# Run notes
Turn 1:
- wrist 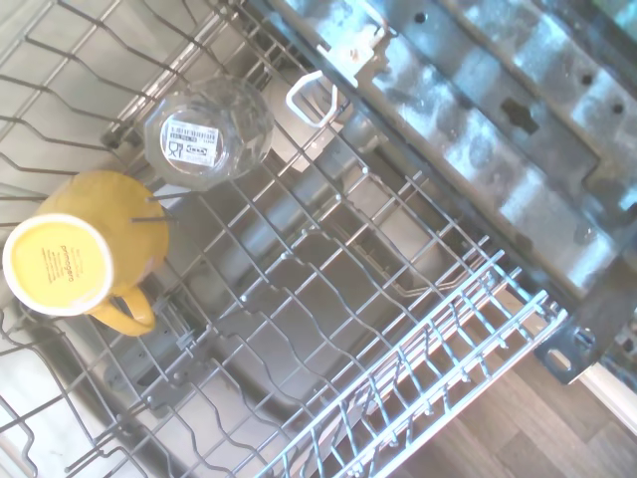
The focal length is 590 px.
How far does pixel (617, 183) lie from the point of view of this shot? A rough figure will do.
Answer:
283 millimetres
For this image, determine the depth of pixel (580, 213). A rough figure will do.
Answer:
291 millimetres
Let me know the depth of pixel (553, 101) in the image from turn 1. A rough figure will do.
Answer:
283 millimetres
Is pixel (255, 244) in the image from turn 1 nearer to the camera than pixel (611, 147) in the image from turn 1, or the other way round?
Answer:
Pixel (611, 147) in the image from turn 1
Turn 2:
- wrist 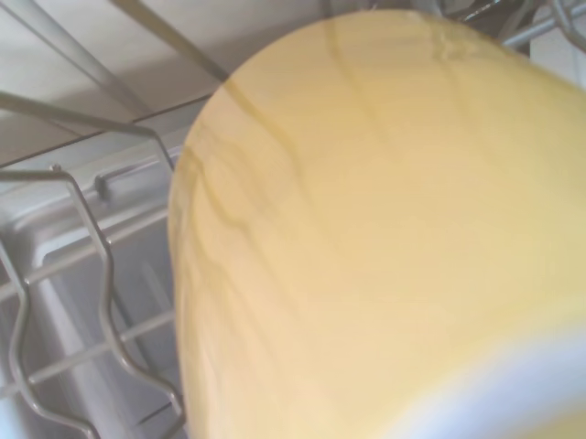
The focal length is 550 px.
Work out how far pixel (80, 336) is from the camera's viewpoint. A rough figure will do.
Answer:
304 millimetres
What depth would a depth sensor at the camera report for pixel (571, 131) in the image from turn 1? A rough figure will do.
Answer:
286 millimetres
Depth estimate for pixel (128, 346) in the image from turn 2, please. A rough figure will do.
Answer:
307 millimetres
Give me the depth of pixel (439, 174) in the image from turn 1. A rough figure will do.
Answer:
313 millimetres
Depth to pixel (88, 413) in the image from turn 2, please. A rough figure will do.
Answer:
299 millimetres
